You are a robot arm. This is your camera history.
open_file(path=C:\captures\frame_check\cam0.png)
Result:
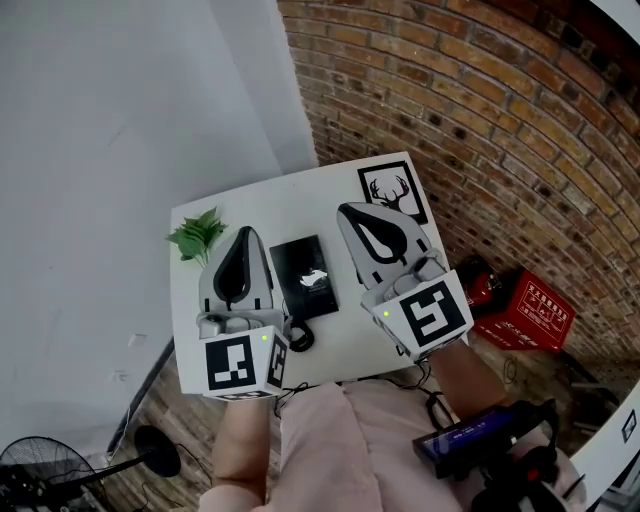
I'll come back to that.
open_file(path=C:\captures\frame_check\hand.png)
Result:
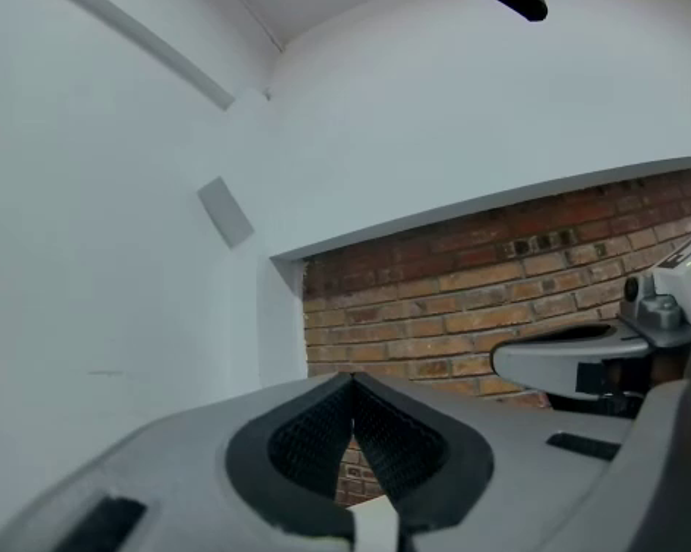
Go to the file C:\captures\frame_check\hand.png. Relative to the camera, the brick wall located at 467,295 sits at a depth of 0.563 metres.
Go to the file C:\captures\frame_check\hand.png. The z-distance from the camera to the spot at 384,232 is 0.622 metres.
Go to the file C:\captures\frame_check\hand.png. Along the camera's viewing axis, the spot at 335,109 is 0.717 metres out.
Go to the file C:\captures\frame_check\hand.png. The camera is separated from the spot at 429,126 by 0.532 metres.
